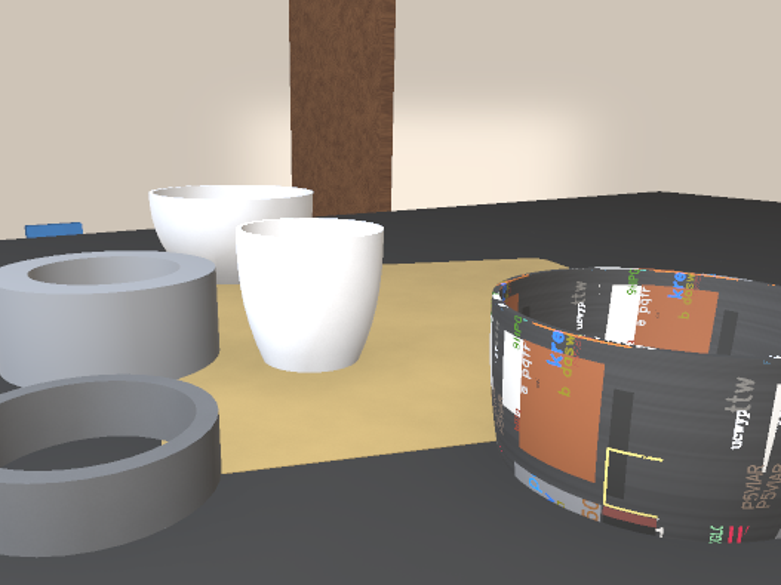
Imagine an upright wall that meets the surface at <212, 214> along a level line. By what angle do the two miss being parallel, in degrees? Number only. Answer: 3
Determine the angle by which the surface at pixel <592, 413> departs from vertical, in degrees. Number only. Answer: 4
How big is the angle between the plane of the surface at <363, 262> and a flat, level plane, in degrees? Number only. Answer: 88
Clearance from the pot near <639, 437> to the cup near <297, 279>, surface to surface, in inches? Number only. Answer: 3.2
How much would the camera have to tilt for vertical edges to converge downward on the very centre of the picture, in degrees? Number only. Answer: 77
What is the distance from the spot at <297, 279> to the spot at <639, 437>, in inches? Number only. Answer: 7.1
